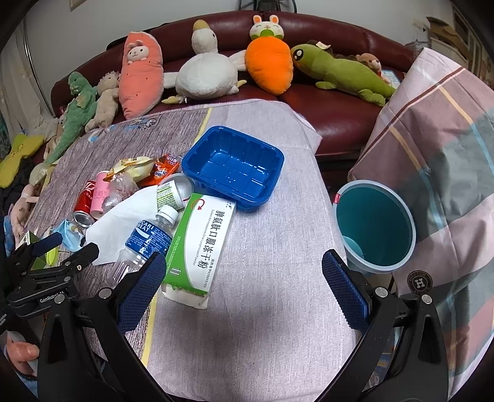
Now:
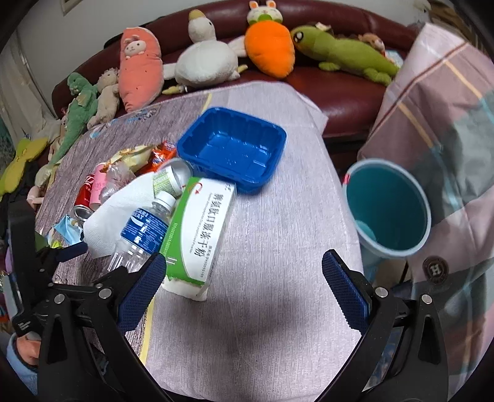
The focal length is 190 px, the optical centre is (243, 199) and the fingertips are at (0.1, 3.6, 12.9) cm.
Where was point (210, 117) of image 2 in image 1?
[213, 135]
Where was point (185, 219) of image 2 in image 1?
[188, 233]
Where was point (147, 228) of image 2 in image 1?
[152, 240]
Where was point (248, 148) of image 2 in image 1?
[246, 167]
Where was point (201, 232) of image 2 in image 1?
[204, 246]
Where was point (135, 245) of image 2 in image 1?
[140, 255]
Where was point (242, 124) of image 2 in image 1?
[242, 144]
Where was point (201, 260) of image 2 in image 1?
[204, 272]
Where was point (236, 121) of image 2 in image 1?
[236, 141]
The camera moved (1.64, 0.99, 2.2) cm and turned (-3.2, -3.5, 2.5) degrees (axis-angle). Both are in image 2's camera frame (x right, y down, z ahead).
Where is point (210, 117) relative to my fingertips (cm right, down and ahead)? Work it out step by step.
In image 1: (213, 135)
Lens distortion: too large to triangulate
Depth by eye ≈ 30.2 cm
Right of the camera ≈ -5.8 cm
Down from the camera ≈ -14.1 cm
Offset = (right, down, depth) - fingertips = (-5.8, -14.1, 30.2) - (0.1, 3.6, 12.9) = (-5.9, -17.7, 17.3) cm
Between the fingers? no
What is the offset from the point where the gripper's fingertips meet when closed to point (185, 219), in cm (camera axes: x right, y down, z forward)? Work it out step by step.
In image 1: (188, 233)
Lens distortion: small
Corrected for the turn = (188, 233) rotated by (3.2, 3.5, -2.5) degrees = (202, 224)
Parallax in x = 202 - 185 = 17 px
Pixels from centre = 202 - 243 = -41 px
Depth = (focal length · move right - pixels from centre · move ahead) / parallax = (190 · 1.64 - (-41) · 2.2) / 17 = (311.6 - (-90.2)) / 17 = 401.8 / 17 = 23.6 cm
Right of the camera ≈ -7.6 cm
Down from the camera ≈ 2.6 cm
Offset = (right, down, depth) - fingertips = (-7.6, 2.6, 23.6) - (0.1, 3.6, 12.9) = (-7.7, -1.0, 10.7) cm
Between the fingers? no
